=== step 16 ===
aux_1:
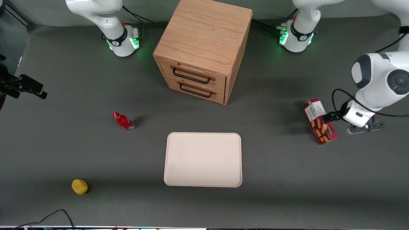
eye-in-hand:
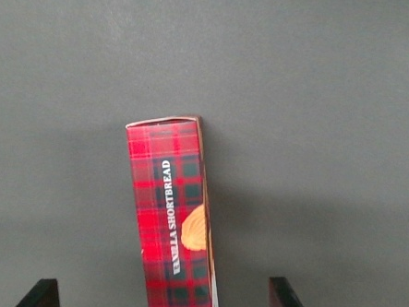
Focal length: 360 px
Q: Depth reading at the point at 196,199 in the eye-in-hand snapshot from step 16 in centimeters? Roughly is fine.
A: 21 cm.
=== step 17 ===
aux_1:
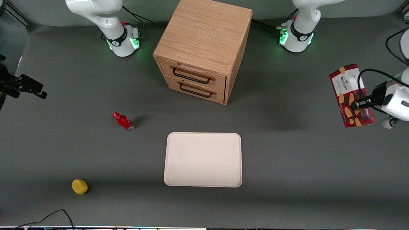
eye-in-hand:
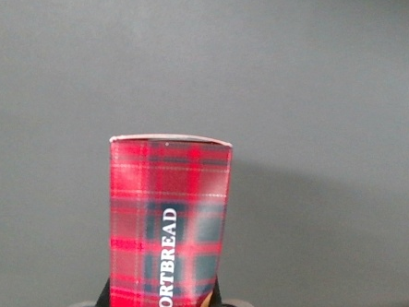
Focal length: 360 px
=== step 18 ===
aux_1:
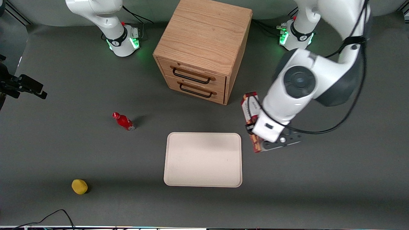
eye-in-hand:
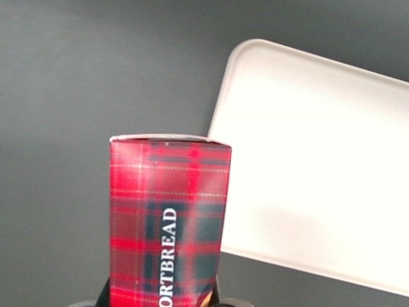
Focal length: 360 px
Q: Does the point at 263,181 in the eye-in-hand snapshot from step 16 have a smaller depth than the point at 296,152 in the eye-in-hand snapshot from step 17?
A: Yes.
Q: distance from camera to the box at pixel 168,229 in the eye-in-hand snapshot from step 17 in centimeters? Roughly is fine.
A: 12 cm.
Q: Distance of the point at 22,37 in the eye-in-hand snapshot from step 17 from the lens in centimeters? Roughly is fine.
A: 48 cm.
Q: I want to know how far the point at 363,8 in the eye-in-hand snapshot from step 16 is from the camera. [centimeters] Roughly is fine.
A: 29 cm.
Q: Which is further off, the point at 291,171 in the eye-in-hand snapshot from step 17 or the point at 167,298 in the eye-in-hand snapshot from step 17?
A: The point at 291,171 in the eye-in-hand snapshot from step 17.
